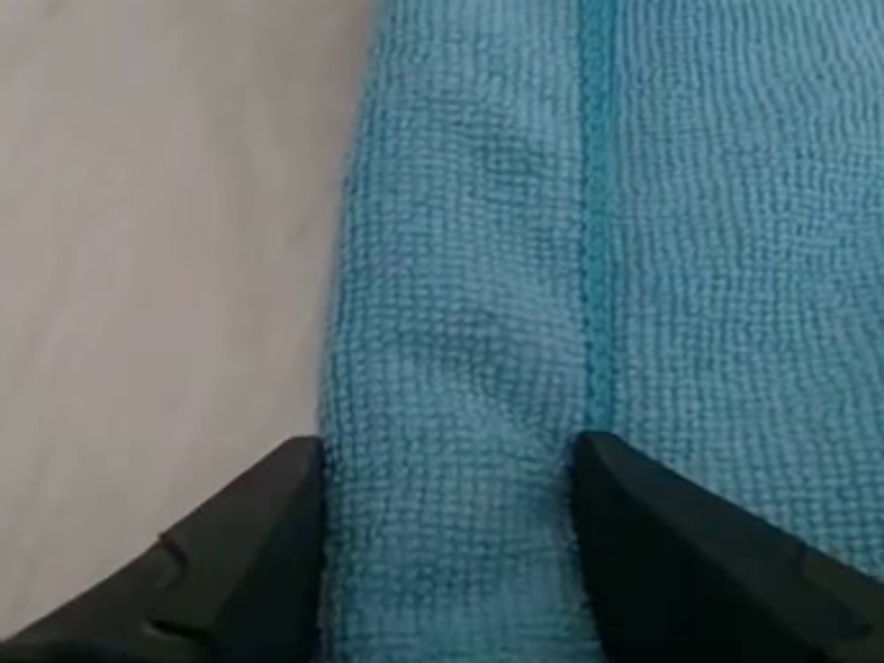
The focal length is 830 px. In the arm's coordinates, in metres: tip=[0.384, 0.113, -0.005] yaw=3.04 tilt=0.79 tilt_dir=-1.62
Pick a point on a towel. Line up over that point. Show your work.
Towel: at (772, 176)
Where the gripper would land: (461, 465)
Offset right in the picture ≈ 0.051 m
Offset up in the picture ≈ 0.047 m
Picture right, in the arm's axes = (cos(yaw), sin(yaw)) = (cos(3.04), sin(3.04)) = (-0.995, 0.101)
Picture up, in the arm's axes = (-sin(yaw), cos(yaw)) = (-0.101, -0.995)
Move = offset right × picture right + offset up × picture up = 0.051 × (-0.995, 0.101) + 0.047 × (-0.101, -0.995) = (-0.055, -0.042) m
New position = tip + move = (0.384, 0.113) + (-0.055, -0.042) = (0.329, 0.071) m
Distance to move = √((-0.055)² + (-0.042)²) = 0.069 m
Lined up before the move (within 0.02 m)? 0.069 ≥ 0.02, so no
